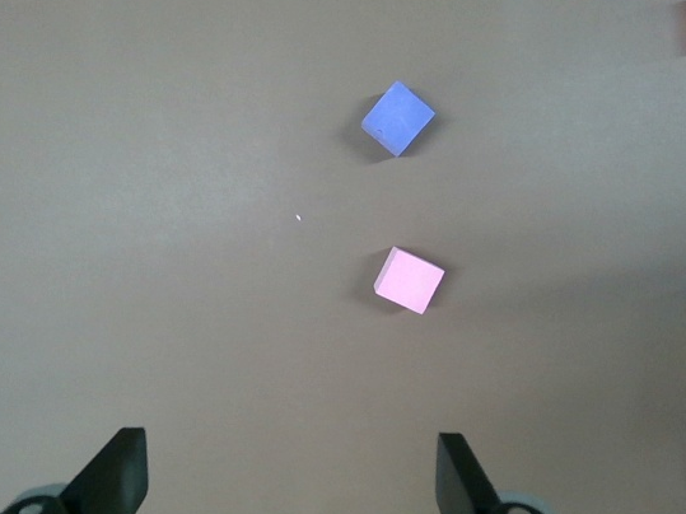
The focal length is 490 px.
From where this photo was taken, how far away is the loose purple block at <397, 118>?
0.575 metres
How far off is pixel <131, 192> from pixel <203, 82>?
0.173 metres
